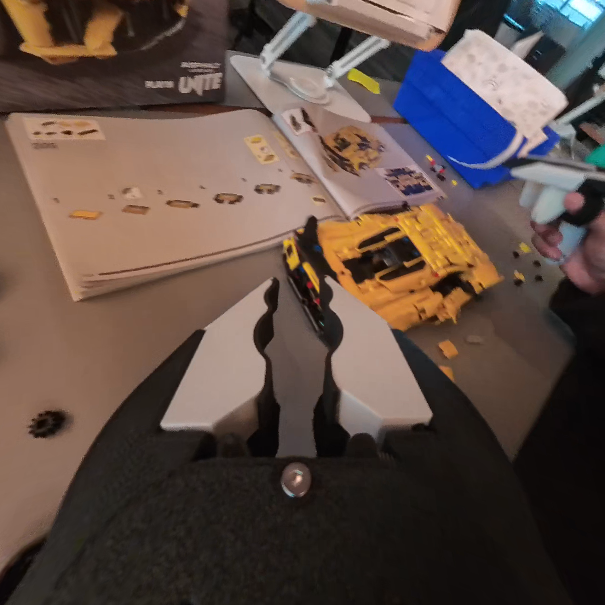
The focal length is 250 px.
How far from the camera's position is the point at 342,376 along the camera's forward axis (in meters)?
0.076

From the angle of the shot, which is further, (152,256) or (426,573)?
(152,256)

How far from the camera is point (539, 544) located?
45 millimetres

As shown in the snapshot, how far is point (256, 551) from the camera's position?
4.1 centimetres

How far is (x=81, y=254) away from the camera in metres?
0.178

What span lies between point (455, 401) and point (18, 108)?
0.380 metres

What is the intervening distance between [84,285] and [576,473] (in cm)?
42.5

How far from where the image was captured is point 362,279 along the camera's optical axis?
206 mm

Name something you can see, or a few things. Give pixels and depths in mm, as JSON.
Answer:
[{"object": "black gear", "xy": [45, 423], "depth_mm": 137}, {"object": "open instruction booklet", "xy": [157, 196], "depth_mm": 231}, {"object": "blue bin", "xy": [458, 121], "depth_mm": 475}]

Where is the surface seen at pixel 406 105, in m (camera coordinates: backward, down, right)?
(-0.537, -0.418, 0.221)

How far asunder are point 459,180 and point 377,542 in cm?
61.0

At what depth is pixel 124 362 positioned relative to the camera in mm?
166

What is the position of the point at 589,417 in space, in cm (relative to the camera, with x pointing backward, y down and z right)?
(-26.8, 12.1, 30.2)

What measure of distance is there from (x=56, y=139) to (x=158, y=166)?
79 mm

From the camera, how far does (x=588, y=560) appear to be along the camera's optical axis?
190 mm

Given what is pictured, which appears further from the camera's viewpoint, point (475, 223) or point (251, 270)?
point (475, 223)

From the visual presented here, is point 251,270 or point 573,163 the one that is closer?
point 251,270

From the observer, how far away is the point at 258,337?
0.306ft
